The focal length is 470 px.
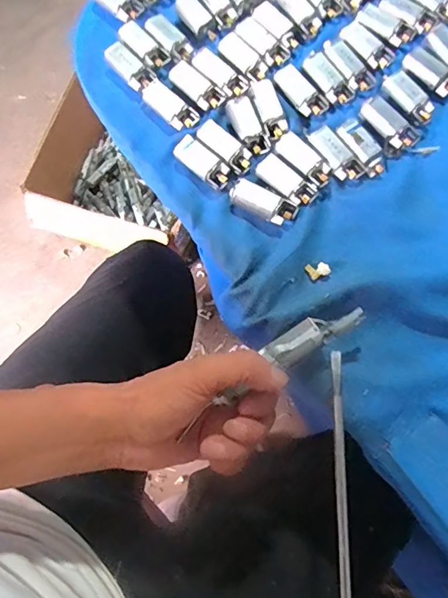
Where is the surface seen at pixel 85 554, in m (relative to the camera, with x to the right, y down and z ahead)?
(-0.112, 0.207, 0.379)

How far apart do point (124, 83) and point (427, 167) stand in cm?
24.5

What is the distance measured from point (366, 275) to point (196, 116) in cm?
17.8

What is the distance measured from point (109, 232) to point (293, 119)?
560 mm

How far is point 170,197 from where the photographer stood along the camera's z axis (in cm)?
35.4

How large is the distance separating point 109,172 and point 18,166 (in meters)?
0.233

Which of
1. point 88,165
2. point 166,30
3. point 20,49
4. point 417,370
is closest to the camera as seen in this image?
point 417,370

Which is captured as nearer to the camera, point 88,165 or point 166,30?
point 166,30

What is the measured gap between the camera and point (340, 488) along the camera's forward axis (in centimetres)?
26.9

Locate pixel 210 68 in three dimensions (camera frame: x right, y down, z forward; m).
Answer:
(-0.010, -0.180, 0.366)

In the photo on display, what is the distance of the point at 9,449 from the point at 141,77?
0.938ft

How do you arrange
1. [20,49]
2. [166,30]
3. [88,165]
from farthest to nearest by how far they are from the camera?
[20,49] → [88,165] → [166,30]

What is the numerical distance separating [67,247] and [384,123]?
818 mm

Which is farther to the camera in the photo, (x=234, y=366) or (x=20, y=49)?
(x=20, y=49)

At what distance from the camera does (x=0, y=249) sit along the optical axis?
3.382 ft

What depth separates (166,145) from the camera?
14.12 inches

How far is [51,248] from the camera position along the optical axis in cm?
102.6

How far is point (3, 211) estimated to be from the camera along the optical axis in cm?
107.7

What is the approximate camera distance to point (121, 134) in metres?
0.373

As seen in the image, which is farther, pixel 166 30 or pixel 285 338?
pixel 166 30

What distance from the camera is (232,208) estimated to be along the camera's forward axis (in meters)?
0.348

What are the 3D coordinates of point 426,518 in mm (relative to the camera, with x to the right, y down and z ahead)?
(132, 142, 304)

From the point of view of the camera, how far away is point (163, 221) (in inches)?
39.71
